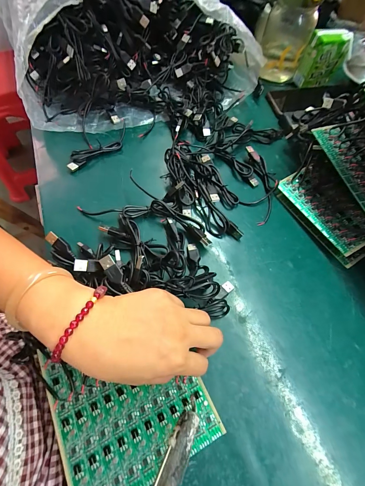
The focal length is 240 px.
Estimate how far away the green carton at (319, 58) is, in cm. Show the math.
Opposite edges: (340, 28), (308, 87)
True size: about 13.2 cm
Apparent size = sqrt((340 - 308)^2 + (87 - 28)^2) = 67 px
Depth = focal length * true size / apparent size = 240 * 13.2 / 67 = 47.3 cm
